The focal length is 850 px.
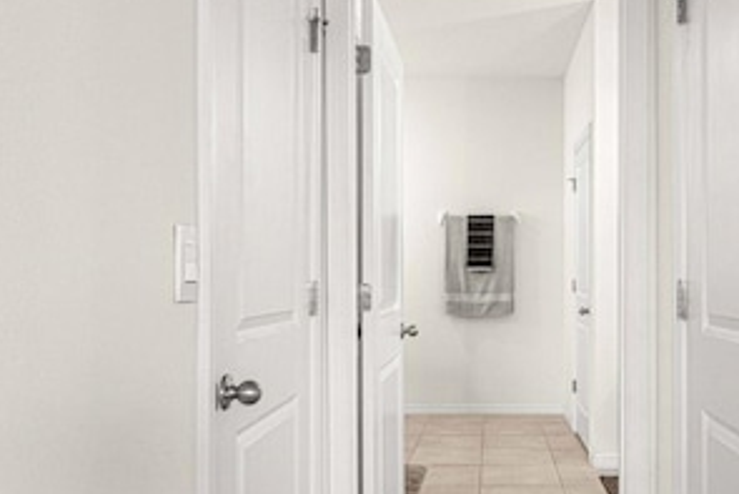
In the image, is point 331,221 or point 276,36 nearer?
point 276,36

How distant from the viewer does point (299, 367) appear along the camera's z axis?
2.10m

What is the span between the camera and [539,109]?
6351mm

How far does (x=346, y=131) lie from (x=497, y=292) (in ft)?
13.6

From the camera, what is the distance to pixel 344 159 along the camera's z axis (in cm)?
231

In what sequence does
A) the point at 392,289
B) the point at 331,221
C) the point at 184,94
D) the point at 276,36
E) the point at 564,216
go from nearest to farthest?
the point at 184,94 < the point at 276,36 < the point at 331,221 < the point at 392,289 < the point at 564,216

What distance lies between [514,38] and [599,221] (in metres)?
1.46

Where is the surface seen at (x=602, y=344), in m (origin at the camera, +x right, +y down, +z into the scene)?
(1.28, 0.54, 4.51)

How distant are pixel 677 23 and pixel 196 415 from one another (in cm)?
136

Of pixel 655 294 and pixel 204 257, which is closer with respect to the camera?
pixel 204 257

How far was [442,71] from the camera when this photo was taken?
20.4 feet

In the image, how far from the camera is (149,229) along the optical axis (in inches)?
50.2

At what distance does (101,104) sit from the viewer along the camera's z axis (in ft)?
3.71

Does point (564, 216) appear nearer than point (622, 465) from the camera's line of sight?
No

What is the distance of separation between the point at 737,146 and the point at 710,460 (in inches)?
25.7

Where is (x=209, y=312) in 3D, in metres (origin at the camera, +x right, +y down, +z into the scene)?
(-0.26, 0.11, 1.46)

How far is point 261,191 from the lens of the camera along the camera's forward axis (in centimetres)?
179

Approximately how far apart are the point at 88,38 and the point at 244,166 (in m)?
0.59

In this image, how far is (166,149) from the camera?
1336 millimetres

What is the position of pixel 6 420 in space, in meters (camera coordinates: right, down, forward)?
(-0.35, 0.17, 0.91)

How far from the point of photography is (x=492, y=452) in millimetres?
5000

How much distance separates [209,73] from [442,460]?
3.75 metres

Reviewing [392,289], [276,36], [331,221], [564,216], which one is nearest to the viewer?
[276,36]
